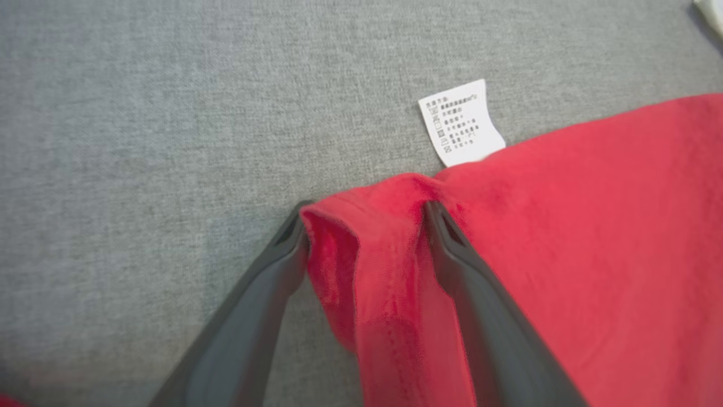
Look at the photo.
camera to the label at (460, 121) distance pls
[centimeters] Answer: about 10.9cm
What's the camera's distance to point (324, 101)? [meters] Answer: about 0.101m
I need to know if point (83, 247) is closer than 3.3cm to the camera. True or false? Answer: false
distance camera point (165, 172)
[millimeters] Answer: about 89mm
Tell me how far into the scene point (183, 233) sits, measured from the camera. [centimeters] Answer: about 8.7cm
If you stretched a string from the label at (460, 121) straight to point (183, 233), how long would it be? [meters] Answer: about 0.107m
